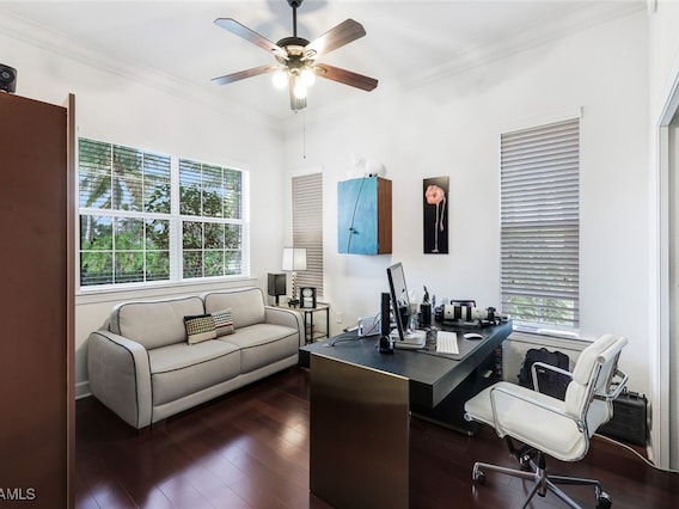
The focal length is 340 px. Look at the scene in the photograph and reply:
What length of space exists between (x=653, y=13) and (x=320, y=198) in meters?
3.26

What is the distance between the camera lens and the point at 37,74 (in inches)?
109

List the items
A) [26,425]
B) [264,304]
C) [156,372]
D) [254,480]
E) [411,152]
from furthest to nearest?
[264,304], [411,152], [156,372], [254,480], [26,425]

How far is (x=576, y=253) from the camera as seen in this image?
2.75 meters

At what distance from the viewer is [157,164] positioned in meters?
3.57

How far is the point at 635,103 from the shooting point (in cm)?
248

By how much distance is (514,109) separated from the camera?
299cm

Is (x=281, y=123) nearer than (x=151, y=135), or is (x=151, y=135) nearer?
(x=151, y=135)

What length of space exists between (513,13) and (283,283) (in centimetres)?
349

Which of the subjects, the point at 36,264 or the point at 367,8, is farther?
the point at 367,8

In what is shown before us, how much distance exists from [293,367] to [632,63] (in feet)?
12.9

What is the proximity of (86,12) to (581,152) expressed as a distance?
3971 millimetres

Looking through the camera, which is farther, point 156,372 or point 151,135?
point 151,135

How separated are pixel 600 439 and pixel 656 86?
2.34m

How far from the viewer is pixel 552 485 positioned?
177cm

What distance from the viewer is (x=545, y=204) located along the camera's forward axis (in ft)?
9.44

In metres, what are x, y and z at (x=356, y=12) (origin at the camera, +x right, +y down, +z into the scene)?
(0.13, -1.83, 2.56)

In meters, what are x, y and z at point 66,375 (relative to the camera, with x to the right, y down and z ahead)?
(-1.17, 0.52, 1.44)

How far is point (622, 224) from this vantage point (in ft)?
8.36

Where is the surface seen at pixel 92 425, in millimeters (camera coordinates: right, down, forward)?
(-1870, 1299, 2553)

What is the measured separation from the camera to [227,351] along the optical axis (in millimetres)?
2955

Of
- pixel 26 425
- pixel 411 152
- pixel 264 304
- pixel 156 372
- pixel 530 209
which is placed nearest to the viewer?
pixel 26 425

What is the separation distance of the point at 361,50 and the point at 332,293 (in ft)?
8.77
